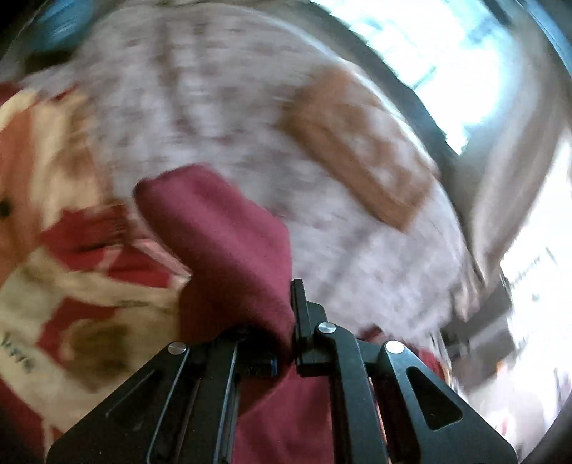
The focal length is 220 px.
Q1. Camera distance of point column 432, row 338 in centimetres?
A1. ~75.9 cm.

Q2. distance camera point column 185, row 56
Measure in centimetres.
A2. ~28.2 cm.

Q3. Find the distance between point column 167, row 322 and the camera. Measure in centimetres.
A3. ~27.5 cm.

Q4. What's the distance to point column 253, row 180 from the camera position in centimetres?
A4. ~39.5 cm.

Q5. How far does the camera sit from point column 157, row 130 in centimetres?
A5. ~31.5 cm.

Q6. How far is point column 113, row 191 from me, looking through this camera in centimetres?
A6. ~29.7 cm.

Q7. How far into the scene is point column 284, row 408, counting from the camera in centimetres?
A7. ~27.6 cm.

